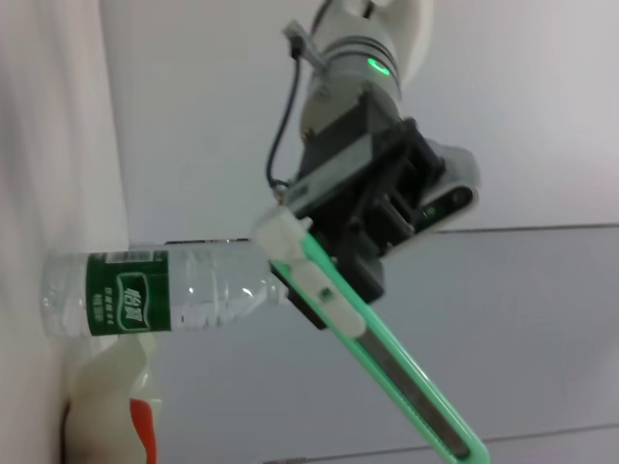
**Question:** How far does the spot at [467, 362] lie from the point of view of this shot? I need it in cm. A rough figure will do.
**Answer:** 76

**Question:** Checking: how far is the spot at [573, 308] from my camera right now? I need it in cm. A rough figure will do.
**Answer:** 87

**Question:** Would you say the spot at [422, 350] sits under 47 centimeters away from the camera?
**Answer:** No.

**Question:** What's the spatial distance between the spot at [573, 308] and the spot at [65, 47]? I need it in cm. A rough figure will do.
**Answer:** 74

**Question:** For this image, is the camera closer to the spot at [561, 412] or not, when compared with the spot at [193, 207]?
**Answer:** Yes.

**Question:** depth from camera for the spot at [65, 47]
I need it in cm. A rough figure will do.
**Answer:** 51

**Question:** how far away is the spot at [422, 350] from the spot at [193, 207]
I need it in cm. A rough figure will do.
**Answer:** 40

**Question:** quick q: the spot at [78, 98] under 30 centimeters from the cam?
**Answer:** No.

